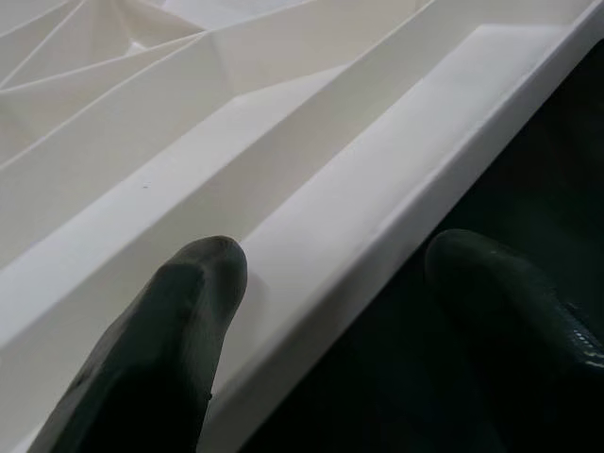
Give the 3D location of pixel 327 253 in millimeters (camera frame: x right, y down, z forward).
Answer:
(7, 9, 123)

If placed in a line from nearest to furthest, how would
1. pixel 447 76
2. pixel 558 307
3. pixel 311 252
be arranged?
pixel 558 307
pixel 311 252
pixel 447 76

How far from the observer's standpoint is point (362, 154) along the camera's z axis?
151mm

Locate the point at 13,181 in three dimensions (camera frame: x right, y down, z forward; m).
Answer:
(-0.106, -0.016, 0.138)

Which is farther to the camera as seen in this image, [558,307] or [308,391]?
[308,391]

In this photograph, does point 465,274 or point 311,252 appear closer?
point 465,274

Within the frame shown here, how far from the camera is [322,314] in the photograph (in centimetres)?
9.4

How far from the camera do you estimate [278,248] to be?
0.128m

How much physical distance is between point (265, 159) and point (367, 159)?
41 mm

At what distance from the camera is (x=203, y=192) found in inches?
4.69

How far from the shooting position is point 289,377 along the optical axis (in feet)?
0.313

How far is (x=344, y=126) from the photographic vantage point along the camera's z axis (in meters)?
0.153

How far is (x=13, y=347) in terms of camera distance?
3.78 inches

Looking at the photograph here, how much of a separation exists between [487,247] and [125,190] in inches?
5.50

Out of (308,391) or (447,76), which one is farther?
(447,76)

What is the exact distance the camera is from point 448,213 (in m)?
0.129

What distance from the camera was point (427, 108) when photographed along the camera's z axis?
159 mm

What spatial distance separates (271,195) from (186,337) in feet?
0.263

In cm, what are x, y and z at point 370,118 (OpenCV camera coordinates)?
(2.7, -4.4, 16.0)

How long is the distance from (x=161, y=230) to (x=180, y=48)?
0.102 meters

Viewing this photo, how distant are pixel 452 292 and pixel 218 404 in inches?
2.18

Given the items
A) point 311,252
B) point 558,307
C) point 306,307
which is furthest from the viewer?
point 311,252

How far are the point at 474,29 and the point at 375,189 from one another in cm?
11.3
